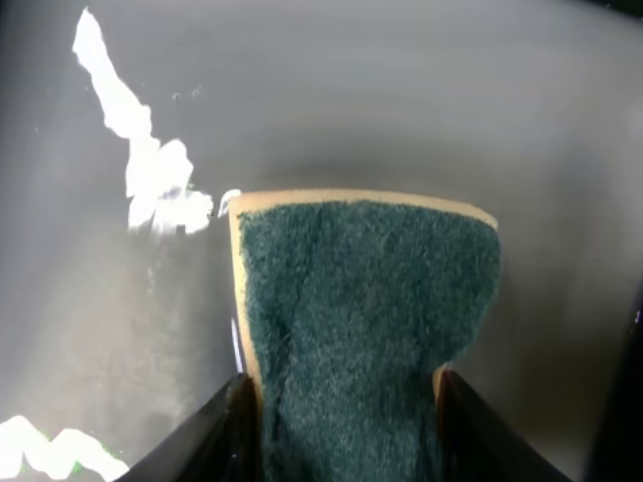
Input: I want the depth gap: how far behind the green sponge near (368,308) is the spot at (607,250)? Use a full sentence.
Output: The difference in camera distance, the spot at (607,250) minus the green sponge near (368,308), is 2.1 centimeters.
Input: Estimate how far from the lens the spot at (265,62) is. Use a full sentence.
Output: In camera coordinates, the spot at (265,62) has a depth of 10.6 centimeters.
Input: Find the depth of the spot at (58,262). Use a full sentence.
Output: Seen from the camera, the spot at (58,262) lies at a depth of 10.9 centimeters.
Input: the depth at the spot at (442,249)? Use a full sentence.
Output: Measured from the camera, the spot at (442,249) is 8.7 centimeters away.
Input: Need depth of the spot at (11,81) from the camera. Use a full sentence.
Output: Looking through the camera, the spot at (11,81) is about 10.7 centimeters away.
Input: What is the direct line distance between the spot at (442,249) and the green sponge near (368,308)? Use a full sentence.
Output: Taking depth into account, the spot at (442,249) and the green sponge near (368,308) are 1.9 centimeters apart.
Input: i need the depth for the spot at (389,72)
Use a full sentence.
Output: The image puts the spot at (389,72) at a depth of 10.6 centimeters.
